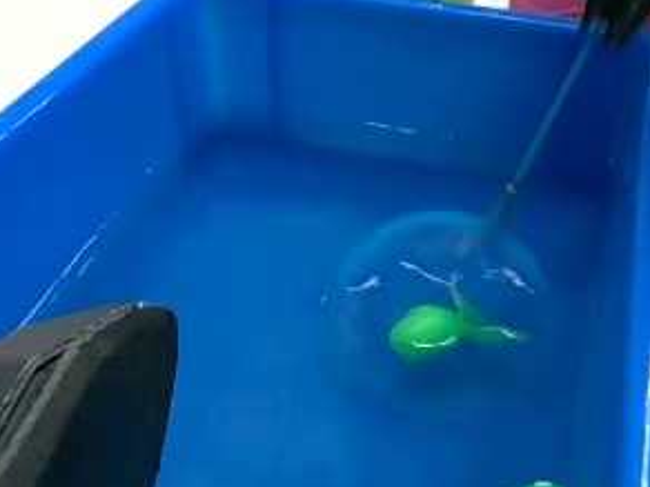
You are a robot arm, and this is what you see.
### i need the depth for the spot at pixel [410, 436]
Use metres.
0.246 m

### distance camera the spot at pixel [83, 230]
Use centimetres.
29.7 cm

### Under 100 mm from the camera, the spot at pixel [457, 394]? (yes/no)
no

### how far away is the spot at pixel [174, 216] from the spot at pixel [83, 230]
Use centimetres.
5.1 cm

